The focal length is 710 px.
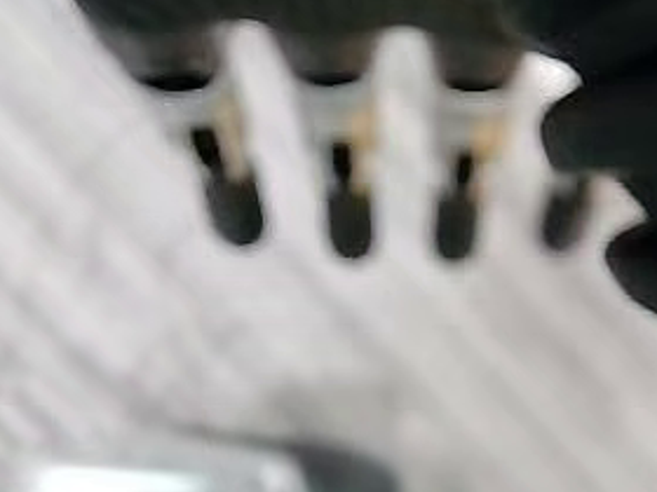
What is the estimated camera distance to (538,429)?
0.57 meters

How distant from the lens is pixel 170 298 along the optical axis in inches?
21.28

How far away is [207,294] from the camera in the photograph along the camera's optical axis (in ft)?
1.79

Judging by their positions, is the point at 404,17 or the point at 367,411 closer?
the point at 404,17

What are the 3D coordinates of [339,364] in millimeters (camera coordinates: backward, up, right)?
(-558, -93, 9)

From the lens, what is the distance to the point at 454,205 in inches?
8.56

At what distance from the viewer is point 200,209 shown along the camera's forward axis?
561 millimetres

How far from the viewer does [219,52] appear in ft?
0.50

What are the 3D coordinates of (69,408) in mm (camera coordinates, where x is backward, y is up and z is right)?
(-510, -117, -185)

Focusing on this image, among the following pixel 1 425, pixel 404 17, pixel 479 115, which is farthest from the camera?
pixel 1 425

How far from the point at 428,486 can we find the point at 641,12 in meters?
0.52

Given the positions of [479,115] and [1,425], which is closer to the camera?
[479,115]

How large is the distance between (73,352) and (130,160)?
148 mm

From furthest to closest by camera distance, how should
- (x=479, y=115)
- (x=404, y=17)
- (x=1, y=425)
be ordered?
(x=1, y=425) → (x=479, y=115) → (x=404, y=17)

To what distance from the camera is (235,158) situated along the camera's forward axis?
188 mm

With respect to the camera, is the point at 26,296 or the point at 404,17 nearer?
the point at 404,17

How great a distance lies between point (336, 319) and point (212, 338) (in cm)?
9.8

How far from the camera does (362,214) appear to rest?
0.683ft

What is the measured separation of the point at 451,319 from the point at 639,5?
0.52m

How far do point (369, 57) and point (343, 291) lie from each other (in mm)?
428

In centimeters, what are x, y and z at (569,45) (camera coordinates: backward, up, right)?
(-8.3, 2.1, 2.7)

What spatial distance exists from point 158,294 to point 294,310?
4.03 inches

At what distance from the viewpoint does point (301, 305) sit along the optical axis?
563 mm
